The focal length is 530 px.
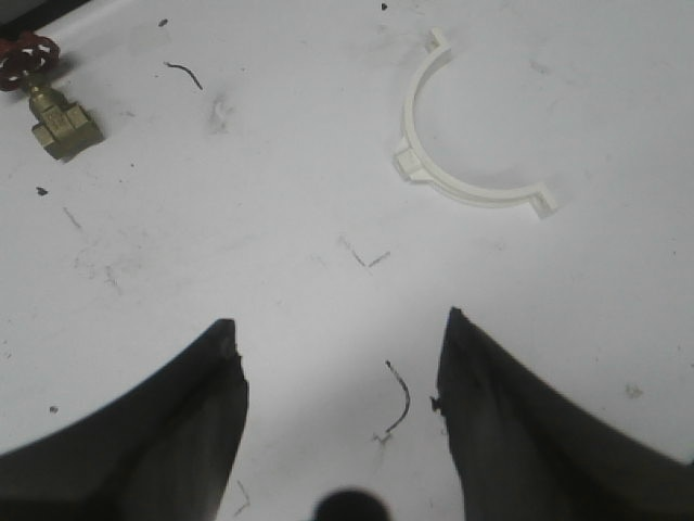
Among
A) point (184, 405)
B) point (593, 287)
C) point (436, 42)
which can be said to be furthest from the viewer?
point (436, 42)

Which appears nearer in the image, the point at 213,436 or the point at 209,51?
the point at 213,436

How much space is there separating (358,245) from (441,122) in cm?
10.5

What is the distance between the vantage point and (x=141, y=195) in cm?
35.9

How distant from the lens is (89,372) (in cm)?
33.0

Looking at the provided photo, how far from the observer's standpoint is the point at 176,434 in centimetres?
7.9

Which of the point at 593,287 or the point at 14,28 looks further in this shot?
the point at 14,28

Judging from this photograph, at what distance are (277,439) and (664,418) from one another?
0.229 meters

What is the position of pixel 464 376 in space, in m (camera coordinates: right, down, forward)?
(0.023, 0.028, 0.106)

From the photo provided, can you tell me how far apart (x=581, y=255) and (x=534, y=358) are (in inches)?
2.90

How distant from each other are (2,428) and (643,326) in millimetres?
395

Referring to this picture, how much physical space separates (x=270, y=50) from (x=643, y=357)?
0.320 meters

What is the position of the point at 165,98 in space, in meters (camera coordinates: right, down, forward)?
(-0.129, -0.097, 0.377)

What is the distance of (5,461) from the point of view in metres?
0.065

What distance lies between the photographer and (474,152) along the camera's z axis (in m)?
0.362

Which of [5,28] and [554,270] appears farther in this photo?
[5,28]

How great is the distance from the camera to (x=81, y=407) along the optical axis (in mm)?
324

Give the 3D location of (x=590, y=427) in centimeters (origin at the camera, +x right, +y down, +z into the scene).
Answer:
(3.5, 2.7, 7.6)

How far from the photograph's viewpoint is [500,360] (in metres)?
0.097

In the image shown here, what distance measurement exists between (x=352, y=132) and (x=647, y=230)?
0.666 feet

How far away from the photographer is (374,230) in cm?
35.0

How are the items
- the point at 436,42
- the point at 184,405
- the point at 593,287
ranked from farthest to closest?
the point at 436,42 > the point at 593,287 > the point at 184,405

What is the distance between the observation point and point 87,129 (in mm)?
354
